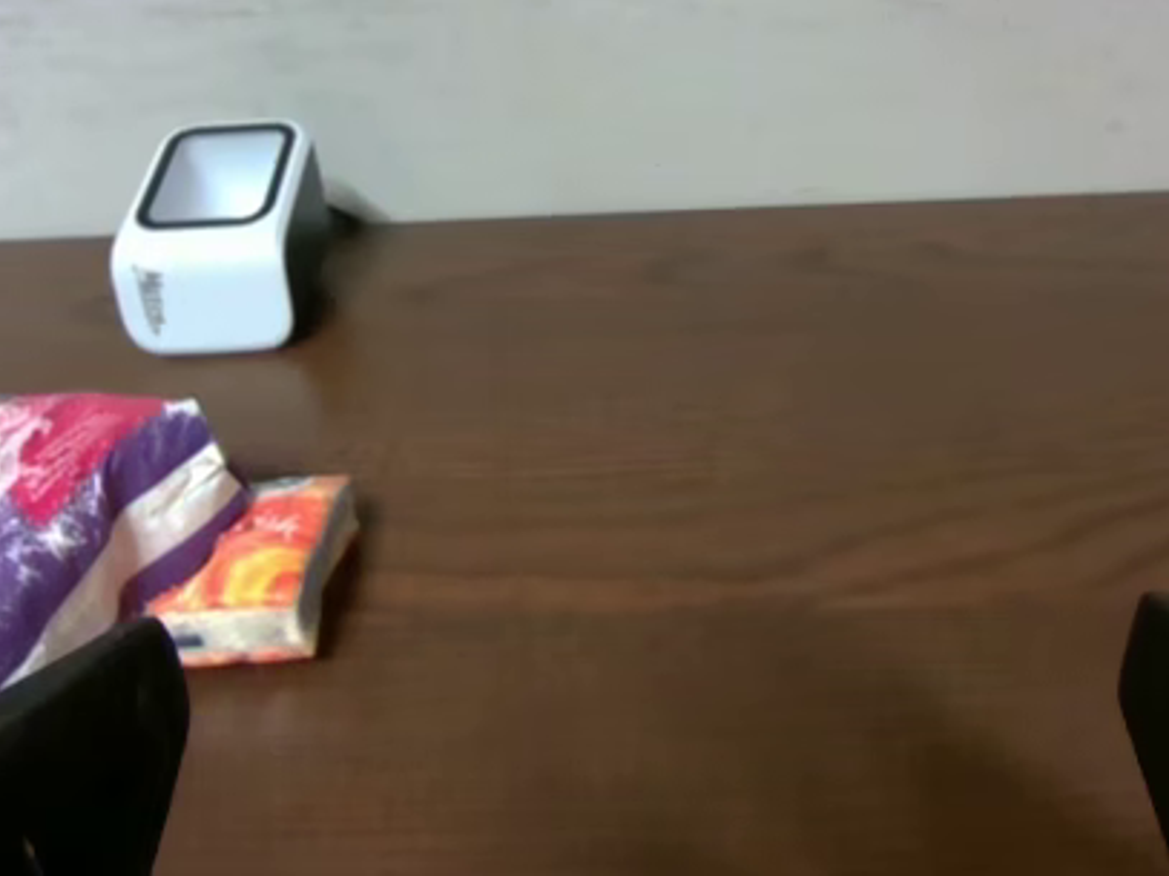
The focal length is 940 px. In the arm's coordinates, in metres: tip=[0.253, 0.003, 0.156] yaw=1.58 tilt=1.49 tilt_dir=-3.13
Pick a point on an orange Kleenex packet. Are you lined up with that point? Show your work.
Orange Kleenex packet: pixel (236, 616)
Going straight down, the gripper lands: below the image
Offset right in the image ≈ -0.132 m
Offset up in the image ≈ 0.146 m
Image right, in the arm's axes = (cos(yaw), sin(yaw)) = (cos(1.58), sin(1.58)) = (-0.009, 1.000)
Image up, in the arm's axes = (-sin(yaw), cos(yaw)) = (-1.000, -0.009)
Move = offset right * image right + offset up * image up = -0.132 * (-0.009, 1.000) + 0.146 * (-1.000, -0.009) = (-0.145, -0.133) m
Target = tip + move = (0.253, 0.003) + (-0.145, -0.133) = (0.108, -0.130) m
Distance to move = sqrt((-0.145)^2 + (-0.133)^2) = 0.197 m
Lined up (within 0.02 m)? 0.197 >= 0.02, so no
